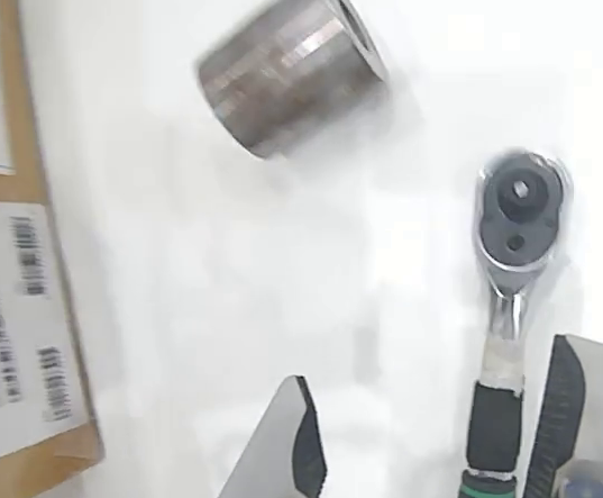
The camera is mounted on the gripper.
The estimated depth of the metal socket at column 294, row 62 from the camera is 185 mm.
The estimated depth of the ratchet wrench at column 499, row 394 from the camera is 185 mm.
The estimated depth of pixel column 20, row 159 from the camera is 266 mm.
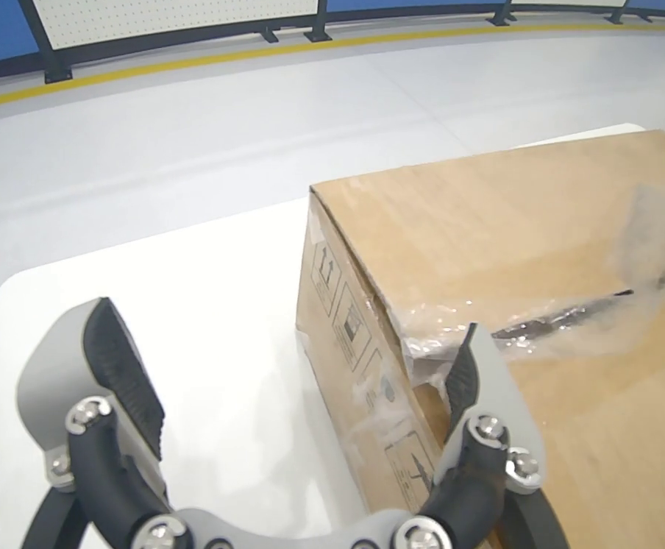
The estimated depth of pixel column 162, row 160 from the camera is 1402 mm.
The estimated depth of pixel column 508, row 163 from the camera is 231 mm.
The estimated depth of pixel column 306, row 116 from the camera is 1697 mm.
